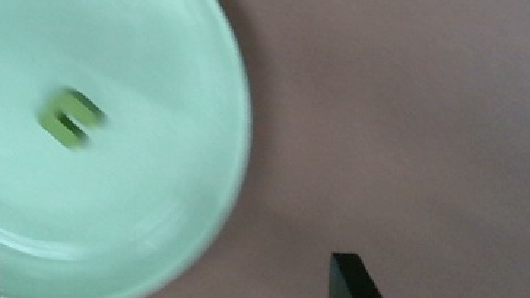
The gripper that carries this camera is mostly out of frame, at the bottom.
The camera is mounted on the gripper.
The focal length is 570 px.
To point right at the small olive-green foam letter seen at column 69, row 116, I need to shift 5.2 centimeters left and 3.1 centimeters up.
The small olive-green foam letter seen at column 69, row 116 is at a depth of 27.0 centimeters.
